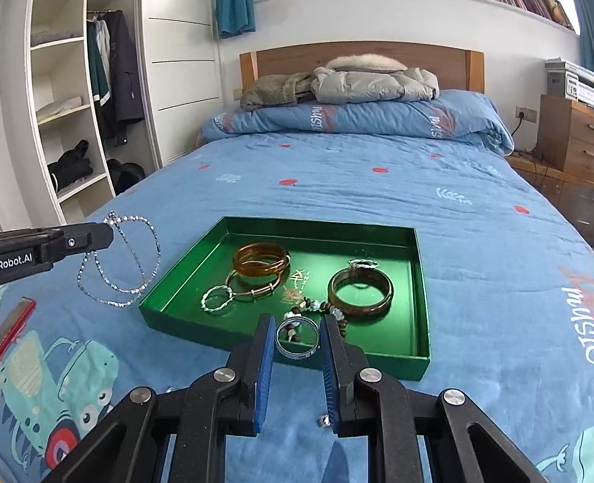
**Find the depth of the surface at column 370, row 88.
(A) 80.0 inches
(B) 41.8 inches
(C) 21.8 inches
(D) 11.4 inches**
(B)

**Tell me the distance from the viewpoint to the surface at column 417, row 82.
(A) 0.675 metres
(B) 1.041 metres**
(B)

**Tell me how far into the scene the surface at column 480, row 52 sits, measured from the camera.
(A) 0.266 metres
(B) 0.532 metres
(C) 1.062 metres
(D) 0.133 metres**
(C)

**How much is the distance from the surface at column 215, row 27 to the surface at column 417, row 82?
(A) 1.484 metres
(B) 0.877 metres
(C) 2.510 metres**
(A)

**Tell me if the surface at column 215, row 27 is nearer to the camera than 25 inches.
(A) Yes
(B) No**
(B)

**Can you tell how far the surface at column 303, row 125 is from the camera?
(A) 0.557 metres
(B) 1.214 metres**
(B)

